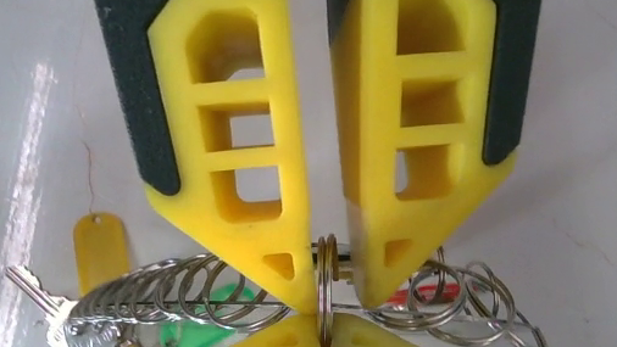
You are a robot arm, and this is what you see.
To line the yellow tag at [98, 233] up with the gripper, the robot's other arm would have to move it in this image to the right.
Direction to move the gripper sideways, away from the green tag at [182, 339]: right.
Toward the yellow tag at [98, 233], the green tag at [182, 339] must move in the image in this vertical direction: up.
